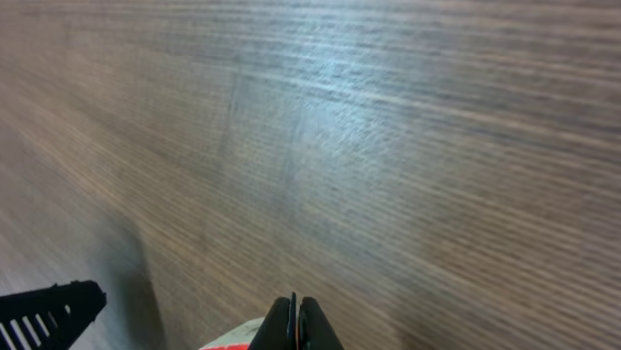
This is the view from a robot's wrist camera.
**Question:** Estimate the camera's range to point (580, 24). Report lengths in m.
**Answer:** Roughly 0.090 m.

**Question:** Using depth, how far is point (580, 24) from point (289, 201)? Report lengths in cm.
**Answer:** Roughly 10.1 cm.

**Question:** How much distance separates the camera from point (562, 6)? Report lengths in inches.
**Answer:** Roughly 3.6 in.

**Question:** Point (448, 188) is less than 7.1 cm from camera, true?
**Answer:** No.

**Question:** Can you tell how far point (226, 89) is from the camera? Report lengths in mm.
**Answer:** Roughly 156 mm.

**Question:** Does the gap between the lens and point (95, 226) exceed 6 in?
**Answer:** Yes.

